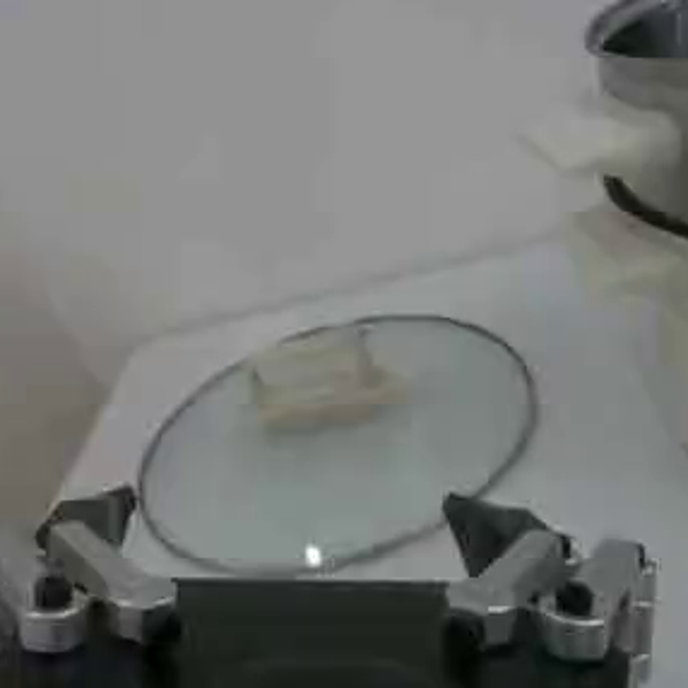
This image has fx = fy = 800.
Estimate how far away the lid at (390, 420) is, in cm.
56.0
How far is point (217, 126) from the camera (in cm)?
72.8
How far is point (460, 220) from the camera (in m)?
0.727
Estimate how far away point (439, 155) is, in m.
0.704
